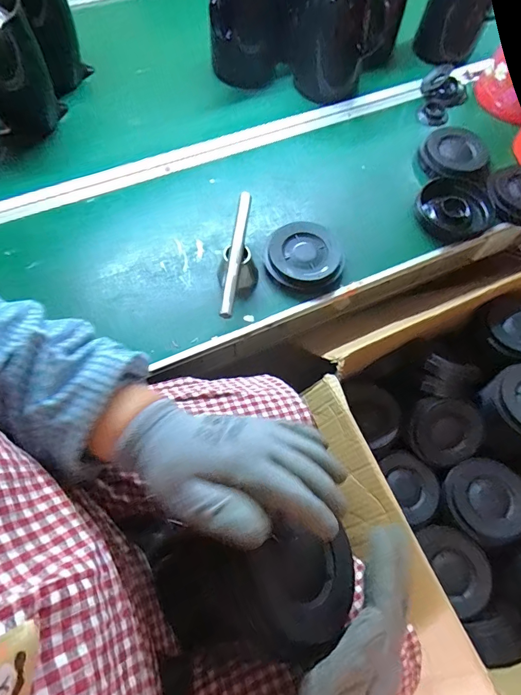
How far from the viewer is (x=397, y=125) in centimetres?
75.5

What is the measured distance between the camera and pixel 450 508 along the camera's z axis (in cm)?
62.5

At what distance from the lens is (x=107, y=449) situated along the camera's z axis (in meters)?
0.28

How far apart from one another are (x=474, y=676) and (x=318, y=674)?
1.040 feet

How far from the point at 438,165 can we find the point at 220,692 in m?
0.80

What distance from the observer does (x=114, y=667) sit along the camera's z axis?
0.22m

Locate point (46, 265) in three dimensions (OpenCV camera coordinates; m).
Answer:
(-0.324, -0.123, 0.601)

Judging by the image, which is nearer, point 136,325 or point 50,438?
point 50,438

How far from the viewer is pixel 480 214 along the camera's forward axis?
655 millimetres

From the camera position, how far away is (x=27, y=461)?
26.6cm

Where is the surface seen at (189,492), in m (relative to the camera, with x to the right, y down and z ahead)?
(-0.045, 0.092, 0.252)

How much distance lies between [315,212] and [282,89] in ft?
1.07

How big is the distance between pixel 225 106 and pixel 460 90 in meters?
0.47

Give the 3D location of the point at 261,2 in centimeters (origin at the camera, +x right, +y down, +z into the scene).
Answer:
(0.2, -64.8, 74.7)

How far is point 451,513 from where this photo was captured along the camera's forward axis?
0.62 metres

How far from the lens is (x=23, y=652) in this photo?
0.18 meters

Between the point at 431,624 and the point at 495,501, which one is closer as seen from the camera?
the point at 431,624

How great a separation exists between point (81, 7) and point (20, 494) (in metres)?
1.08

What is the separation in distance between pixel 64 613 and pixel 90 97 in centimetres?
83.0

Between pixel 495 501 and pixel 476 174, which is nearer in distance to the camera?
pixel 495 501

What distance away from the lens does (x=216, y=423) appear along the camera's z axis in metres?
0.29

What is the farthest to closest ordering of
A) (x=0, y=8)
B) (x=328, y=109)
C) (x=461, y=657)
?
(x=328, y=109) → (x=0, y=8) → (x=461, y=657)

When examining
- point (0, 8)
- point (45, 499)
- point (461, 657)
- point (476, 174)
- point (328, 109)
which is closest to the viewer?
point (45, 499)
